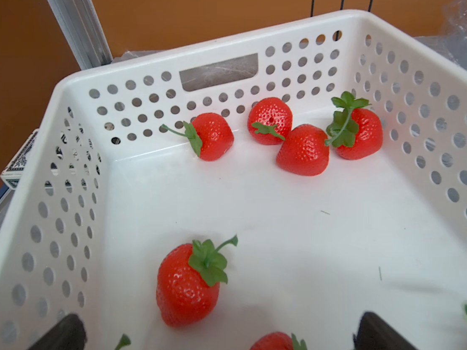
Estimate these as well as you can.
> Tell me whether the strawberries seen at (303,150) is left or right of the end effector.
right
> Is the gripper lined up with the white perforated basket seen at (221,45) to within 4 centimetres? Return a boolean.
false
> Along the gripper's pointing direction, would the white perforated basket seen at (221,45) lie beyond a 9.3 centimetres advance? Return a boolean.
true
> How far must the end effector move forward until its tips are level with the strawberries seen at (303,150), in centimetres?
14.6
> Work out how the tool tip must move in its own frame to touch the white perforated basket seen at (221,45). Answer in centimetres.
0.2 to the left, then 6.8 up, then 19.0 forward
